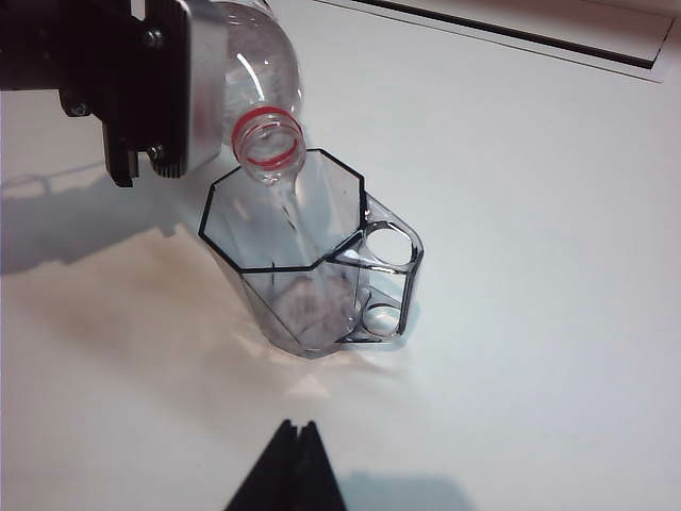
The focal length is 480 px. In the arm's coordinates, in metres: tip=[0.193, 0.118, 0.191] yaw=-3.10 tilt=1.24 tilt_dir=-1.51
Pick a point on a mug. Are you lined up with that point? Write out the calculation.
Mug: pixel (310, 266)
Spot straight below the gripper: below the image
Error right in the image ≈ -0.012 m
Error up in the image ≈ 0.094 m
Image right, in the arm's axes = (cos(yaw), sin(yaw)) = (cos(-3.10), sin(-3.10)) = (-0.999, -0.042)
Image up, in the arm's axes = (-sin(yaw), cos(yaw)) = (0.042, -0.999)
Move = error right × image right + error up × image up = -0.012 × (-0.999, -0.042) + 0.094 × (0.042, -0.999) = (0.016, -0.093) m
Target = tip + move = (0.193, 0.118) + (0.016, -0.093) = (0.209, 0.025) m
Distance to move = √(0.016² + (-0.093)²) = 0.094 m
Lined up (within 0.02 m)? 0.094 ≥ 0.02, so no
